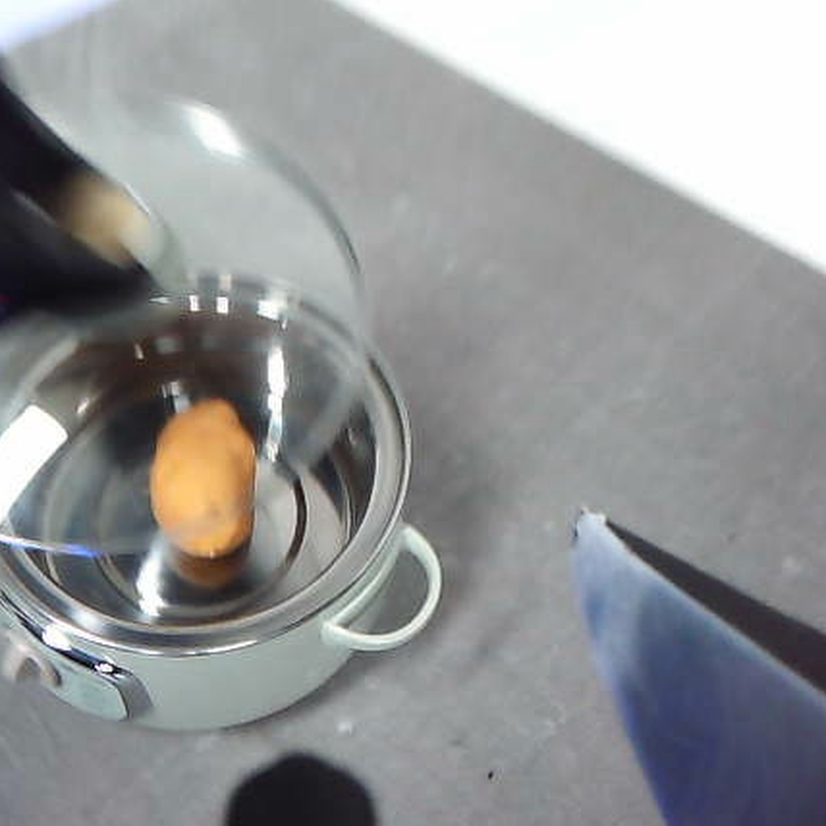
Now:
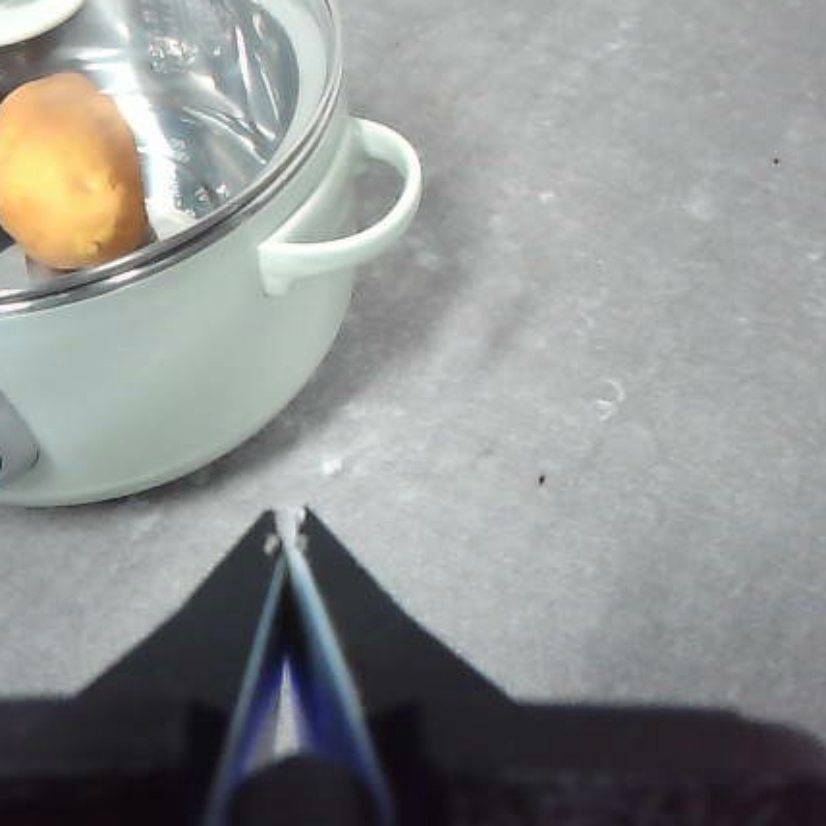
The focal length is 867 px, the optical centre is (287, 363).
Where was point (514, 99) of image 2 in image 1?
[545, 427]
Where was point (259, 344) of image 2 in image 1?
[311, 665]
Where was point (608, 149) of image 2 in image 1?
[607, 493]
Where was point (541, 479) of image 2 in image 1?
[490, 775]
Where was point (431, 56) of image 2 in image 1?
[490, 369]
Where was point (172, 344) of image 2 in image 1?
[256, 672]
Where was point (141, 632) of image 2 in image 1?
out of view
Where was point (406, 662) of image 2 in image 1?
on the gripper
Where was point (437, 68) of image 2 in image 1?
[492, 381]
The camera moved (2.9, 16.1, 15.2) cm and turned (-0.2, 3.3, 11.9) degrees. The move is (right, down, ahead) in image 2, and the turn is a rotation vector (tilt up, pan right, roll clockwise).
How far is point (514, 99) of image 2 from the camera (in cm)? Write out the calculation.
In image 1: (545, 427)
Lens distortion: small
Without the rotation = (545, 427) rotated by (0.2, -3.3, -11.9) degrees = (499, 374)
Parallax in y = 374 − 99 = 275 px
Pixels from centre = 374 − 363 = 11 px
Depth = (focal length × move down − pixels from centre × move ahead) ÷ parallax = (867 × 16.1 − 11 × 15.2) ÷ 275 = (13958.7 − 167.2) ÷ 275 = 13791.5 ÷ 275 = 50.2 cm
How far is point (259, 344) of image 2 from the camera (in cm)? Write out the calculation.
In image 1: (311, 665)
Lens distortion: small
Without the rotation = (311, 665) rotated by (0.2, -3.3, -11.9) degrees = (323, 655)
Parallax in y = 655 − 344 = 311 px
Pixels from centre = 655 − 363 = 292 px
Depth = (focal length × move down − pixels from centre × move ahead) ÷ parallax = (867 × 16.1 − 292 × 15.2) ÷ 311 = (13958.7 − 4438.4) ÷ 311 = 9520.3 ÷ 311 = 30.6 cm
